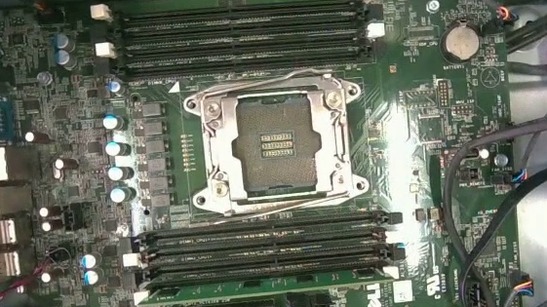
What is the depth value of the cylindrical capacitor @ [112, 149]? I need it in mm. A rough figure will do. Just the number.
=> 215
